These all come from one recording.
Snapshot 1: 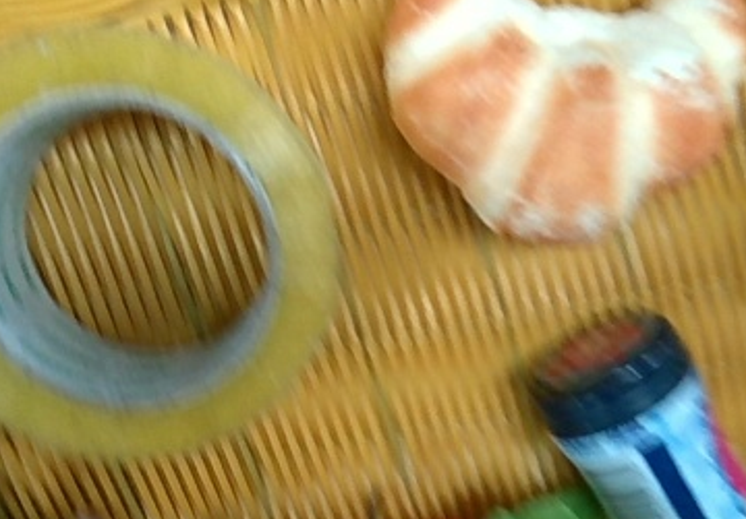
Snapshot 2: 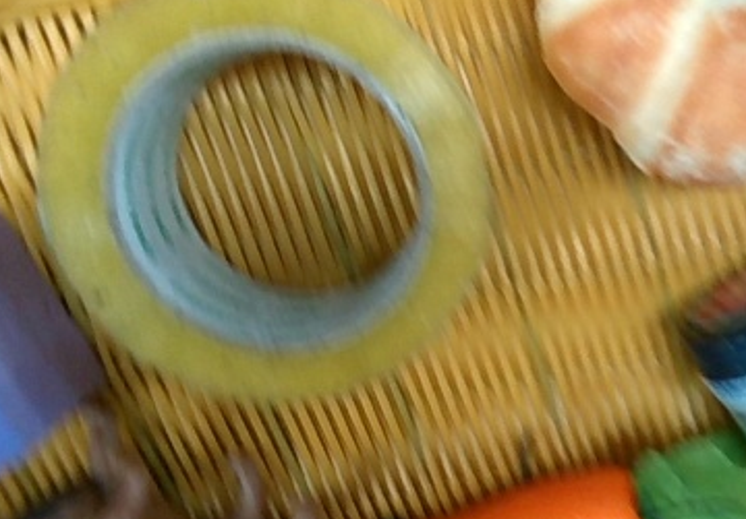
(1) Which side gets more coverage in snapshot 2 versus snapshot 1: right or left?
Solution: left
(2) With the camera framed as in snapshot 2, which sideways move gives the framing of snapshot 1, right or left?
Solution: right
